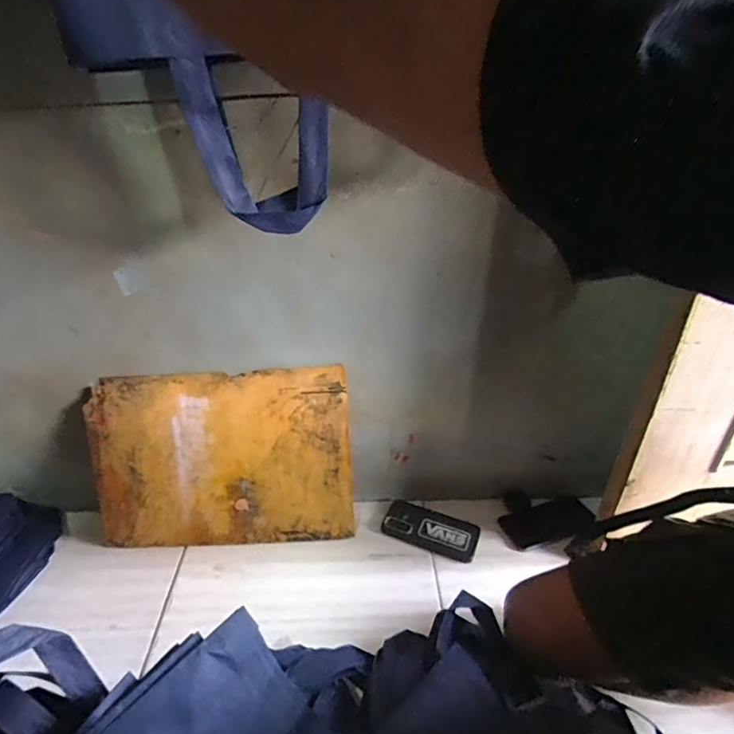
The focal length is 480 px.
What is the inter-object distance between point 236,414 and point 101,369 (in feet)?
0.685

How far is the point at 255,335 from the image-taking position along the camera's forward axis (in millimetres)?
706

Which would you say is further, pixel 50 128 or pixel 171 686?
pixel 50 128

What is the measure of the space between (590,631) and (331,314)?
0.522 m

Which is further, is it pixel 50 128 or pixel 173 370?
pixel 173 370

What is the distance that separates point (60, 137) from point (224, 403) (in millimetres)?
389

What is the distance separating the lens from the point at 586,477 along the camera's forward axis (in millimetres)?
867

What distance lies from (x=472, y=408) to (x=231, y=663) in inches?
20.21

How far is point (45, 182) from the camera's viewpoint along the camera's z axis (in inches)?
22.70

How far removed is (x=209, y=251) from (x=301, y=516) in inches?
17.02

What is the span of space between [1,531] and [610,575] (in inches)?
34.40

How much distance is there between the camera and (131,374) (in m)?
0.717

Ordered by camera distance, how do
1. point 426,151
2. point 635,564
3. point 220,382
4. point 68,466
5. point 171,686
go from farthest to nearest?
point 68,466 → point 220,382 → point 635,564 → point 171,686 → point 426,151

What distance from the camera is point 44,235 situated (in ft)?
2.006

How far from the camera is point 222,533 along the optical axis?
0.775 meters

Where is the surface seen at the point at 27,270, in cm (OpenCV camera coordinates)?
(-45.0, -12.8, 63.9)

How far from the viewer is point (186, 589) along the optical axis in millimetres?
712

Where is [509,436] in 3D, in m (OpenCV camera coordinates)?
(0.252, 0.123, 0.838)

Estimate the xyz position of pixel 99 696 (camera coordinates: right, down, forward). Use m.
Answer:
(-0.268, 0.331, 0.474)

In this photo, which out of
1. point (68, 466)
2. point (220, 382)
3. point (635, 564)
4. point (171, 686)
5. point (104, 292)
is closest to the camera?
point (171, 686)

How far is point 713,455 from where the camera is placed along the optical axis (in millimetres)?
643

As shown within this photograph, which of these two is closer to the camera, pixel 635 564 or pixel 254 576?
pixel 635 564

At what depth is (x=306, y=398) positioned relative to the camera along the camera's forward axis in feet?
2.406
